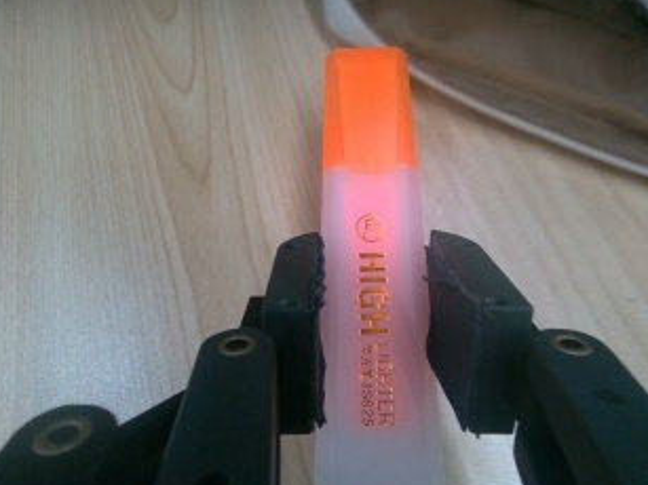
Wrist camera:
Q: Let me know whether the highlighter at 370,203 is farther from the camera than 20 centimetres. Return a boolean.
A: false
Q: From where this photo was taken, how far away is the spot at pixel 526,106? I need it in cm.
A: 14.6 centimetres
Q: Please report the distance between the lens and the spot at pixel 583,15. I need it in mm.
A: 156 millimetres
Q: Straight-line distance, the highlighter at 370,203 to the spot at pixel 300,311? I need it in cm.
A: 3.2 centimetres
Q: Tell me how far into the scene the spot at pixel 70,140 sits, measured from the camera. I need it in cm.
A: 16.1 centimetres
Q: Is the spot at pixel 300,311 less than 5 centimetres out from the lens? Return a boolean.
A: false
